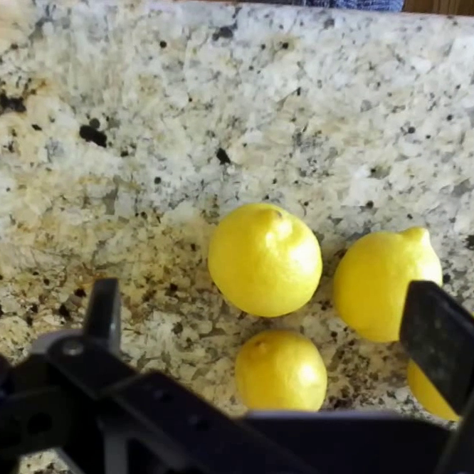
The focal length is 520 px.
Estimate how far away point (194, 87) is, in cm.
29.5
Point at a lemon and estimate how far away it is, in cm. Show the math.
Location: (265, 250)
Endpoints: (213, 235), (316, 286)
Span in pixels = √((316 - 213)² + (286 - 235)²) = 115 px
True span ≈ 6.4 cm
Depth = focal length × true span / span in pixels = 520 × 6.4 / 115 = 28.9 cm
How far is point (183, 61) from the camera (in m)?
0.290
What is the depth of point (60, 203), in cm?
32.1
